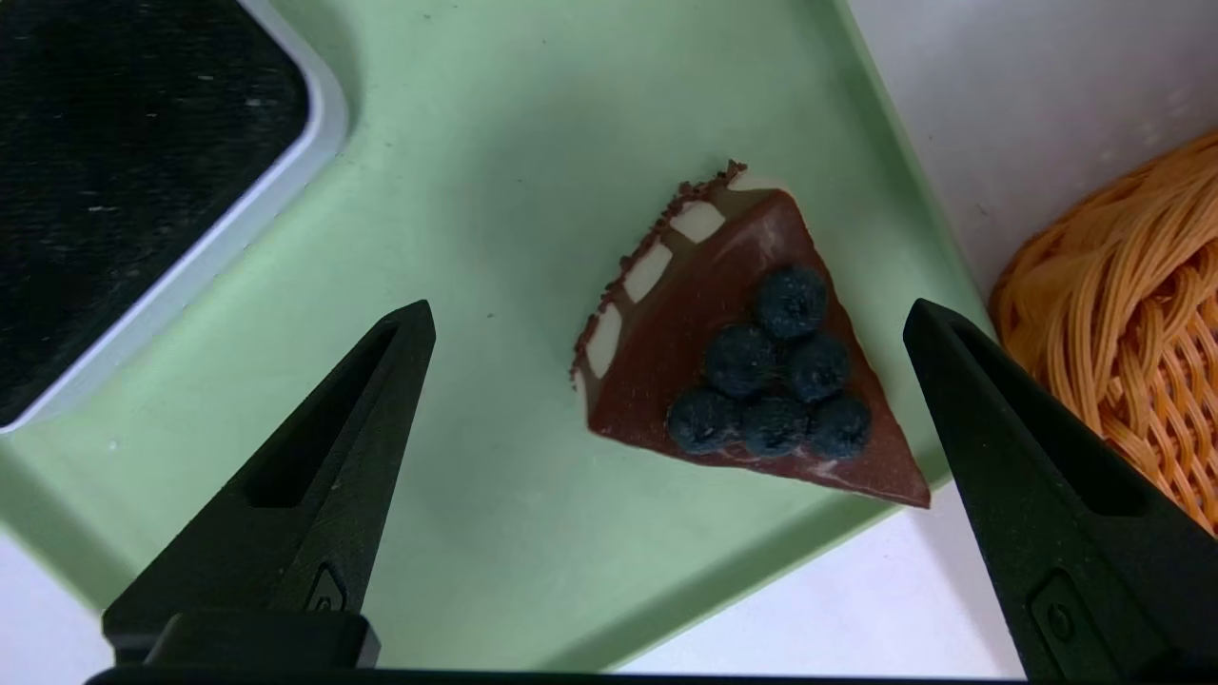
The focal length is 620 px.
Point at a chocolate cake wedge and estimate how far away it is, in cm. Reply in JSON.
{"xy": [725, 379], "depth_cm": 13.1}
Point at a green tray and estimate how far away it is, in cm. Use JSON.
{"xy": [543, 107], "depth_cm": 15.9}
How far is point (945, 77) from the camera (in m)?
0.168
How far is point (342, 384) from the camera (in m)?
0.092
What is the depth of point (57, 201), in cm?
12.9
